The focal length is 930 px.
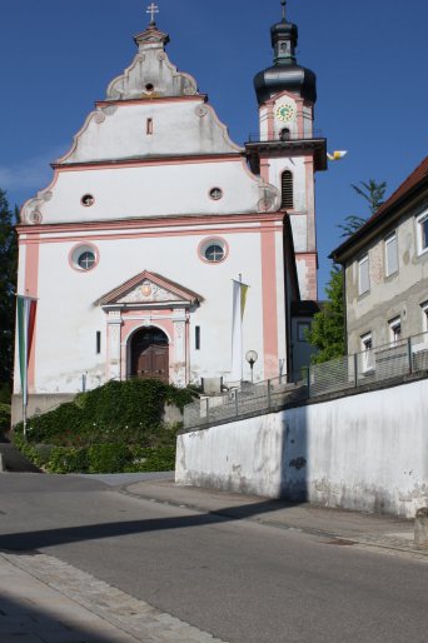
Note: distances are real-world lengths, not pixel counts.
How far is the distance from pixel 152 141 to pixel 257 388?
21092 mm

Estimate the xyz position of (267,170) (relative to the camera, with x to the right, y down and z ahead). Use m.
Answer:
(3.34, -9.48, 58.25)

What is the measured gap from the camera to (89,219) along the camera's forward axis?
42147 mm

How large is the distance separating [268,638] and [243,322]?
33581 mm

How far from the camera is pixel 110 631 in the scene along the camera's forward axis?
264 inches

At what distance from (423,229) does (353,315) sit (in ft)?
20.6

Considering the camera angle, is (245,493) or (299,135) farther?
(299,135)

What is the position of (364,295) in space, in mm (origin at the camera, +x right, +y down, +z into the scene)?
(4660, -794, 28761)

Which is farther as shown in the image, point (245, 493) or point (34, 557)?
point (245, 493)

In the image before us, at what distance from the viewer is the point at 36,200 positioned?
42546 millimetres

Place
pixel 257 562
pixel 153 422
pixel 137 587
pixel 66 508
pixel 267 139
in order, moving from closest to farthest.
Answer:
pixel 137 587 → pixel 257 562 → pixel 66 508 → pixel 153 422 → pixel 267 139

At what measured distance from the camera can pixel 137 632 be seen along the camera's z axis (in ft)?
22.0

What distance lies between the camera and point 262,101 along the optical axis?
208 feet

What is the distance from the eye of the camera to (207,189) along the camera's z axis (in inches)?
1640

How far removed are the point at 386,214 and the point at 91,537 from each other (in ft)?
50.5

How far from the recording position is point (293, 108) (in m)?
62.0

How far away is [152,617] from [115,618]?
0.29 meters

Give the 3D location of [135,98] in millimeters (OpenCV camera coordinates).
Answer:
(-3677, -10505, 43400)

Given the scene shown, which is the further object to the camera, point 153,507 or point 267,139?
point 267,139

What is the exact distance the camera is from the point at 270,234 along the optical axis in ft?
134

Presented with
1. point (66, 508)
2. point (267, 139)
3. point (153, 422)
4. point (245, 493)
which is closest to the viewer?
point (66, 508)

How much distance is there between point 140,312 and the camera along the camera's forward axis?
4099 centimetres

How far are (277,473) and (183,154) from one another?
75.7ft
